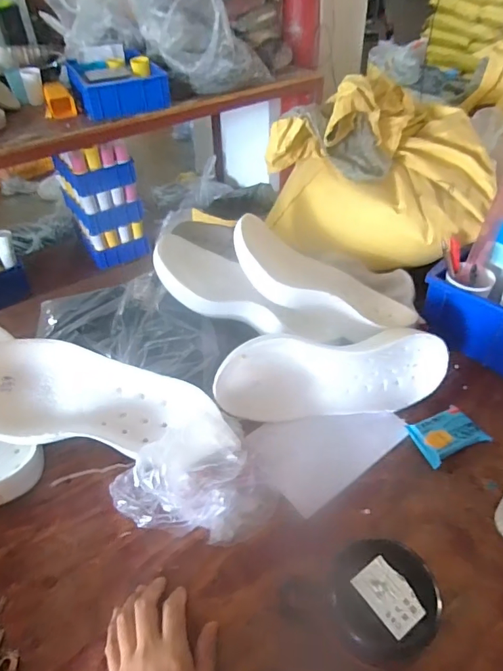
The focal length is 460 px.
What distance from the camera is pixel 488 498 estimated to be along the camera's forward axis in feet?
1.697

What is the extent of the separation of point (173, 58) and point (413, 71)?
0.996m

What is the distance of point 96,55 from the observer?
5.165ft

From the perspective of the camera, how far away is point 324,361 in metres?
0.583

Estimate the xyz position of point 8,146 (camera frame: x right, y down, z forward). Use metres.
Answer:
(-0.694, -0.540, 1.310)

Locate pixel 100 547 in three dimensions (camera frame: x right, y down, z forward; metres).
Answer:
(-0.162, 0.228, 0.493)

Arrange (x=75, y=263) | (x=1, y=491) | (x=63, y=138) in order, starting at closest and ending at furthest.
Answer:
(x=1, y=491) < (x=63, y=138) < (x=75, y=263)

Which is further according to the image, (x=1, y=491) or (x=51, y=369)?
(x=51, y=369)

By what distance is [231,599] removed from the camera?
454mm

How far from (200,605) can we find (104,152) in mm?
1778

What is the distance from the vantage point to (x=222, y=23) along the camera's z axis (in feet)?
4.669

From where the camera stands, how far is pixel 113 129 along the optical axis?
145.5cm

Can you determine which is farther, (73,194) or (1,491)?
(73,194)

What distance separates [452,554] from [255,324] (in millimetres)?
352

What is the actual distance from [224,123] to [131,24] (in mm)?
810

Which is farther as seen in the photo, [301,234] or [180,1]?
[180,1]

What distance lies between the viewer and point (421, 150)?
677 millimetres

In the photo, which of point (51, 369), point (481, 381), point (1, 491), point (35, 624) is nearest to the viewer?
point (35, 624)

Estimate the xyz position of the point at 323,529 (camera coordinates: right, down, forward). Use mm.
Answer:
(79, 212, 502)

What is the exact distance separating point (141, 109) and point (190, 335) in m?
1.122

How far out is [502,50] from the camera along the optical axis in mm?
936

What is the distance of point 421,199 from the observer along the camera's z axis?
2.171ft

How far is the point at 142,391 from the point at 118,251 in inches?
67.09
